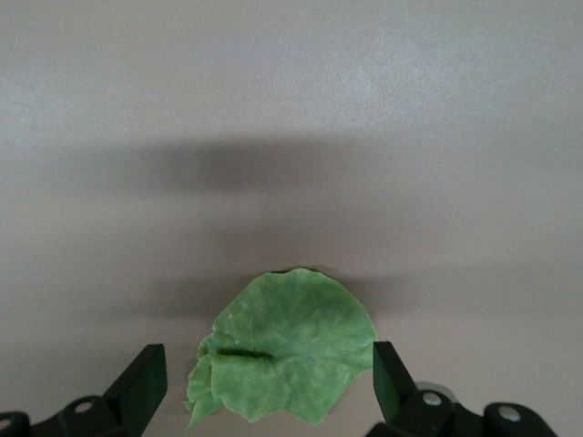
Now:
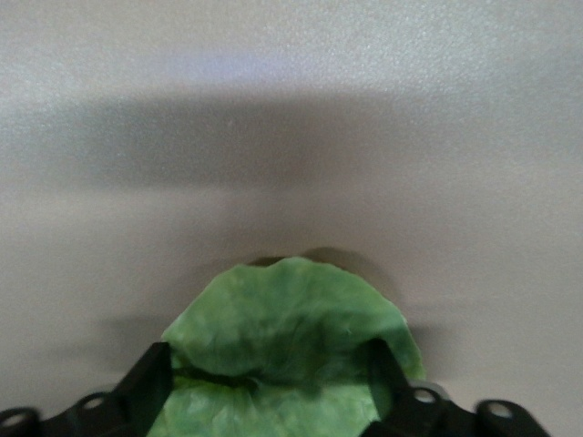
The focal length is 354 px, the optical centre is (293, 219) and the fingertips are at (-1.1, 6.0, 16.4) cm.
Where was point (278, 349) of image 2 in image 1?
[289, 330]
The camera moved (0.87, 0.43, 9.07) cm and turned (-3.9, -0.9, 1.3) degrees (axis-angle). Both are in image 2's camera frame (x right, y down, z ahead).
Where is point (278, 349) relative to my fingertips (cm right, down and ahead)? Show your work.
Same point in image 1: (289, 330)
Lens distortion: small
With the camera's turn undone = (289, 330) rotated by (3.9, 0.9, -1.3) degrees = (297, 304)
Shift in y = 304 - 349 = -45 px
Pixels from centre = 304 - 219 = 85 px
Depth = (focal length * move down - pixels from centre * move ahead) / shift = (354 * 0.43 - 85 * 9.07) / (-45) = (152.22 - 770.95) / (-45) = -618.73 / (-45) = 13.7 cm
Right of the camera = (x - centre x) * depth / focal length = (278 - 293) * 13.7 / 354 = -0.6 cm
Down from the camera = (y - centre y) * depth / focal length = (349 - 219) * 13.7 / 354 = 5.0 cm
Offset = (right, down, depth) - fingertips = (-0.6, 5.0, 13.7) - (-1.1, 6.0, 16.4) = (0.5, -1.0, -2.7) cm
Is that point where the fingertips would close? maybe
